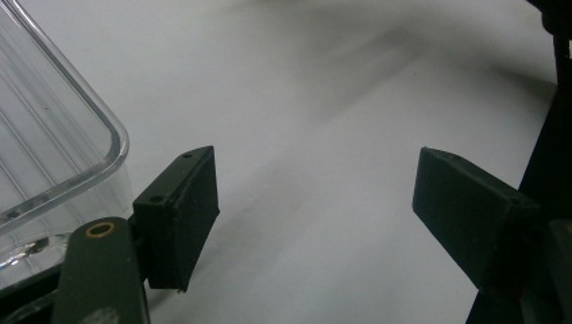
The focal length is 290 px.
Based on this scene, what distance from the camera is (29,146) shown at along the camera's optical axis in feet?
0.43

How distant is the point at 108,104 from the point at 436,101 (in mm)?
232

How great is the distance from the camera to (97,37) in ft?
0.57

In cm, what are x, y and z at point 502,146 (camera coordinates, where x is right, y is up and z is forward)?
(17.4, 1.3, 23.3)

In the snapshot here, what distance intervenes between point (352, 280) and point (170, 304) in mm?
86

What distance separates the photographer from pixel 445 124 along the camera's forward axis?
226 mm

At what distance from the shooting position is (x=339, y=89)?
210 millimetres

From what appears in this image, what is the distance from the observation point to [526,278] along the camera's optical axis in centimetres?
6.9

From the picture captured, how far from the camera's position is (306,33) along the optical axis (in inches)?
9.10

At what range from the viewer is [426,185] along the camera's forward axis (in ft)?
0.31

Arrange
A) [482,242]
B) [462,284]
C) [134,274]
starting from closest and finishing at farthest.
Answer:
[134,274], [482,242], [462,284]

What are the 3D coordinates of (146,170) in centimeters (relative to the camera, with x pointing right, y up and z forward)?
(-6.9, -0.4, 14.3)

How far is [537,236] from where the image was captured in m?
0.07

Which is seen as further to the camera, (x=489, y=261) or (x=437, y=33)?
(x=437, y=33)

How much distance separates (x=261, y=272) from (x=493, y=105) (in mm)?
250

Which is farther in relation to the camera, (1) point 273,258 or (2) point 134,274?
(1) point 273,258

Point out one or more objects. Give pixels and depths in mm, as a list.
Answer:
- tray (61, 135): 137 mm

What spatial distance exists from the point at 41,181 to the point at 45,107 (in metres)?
0.04
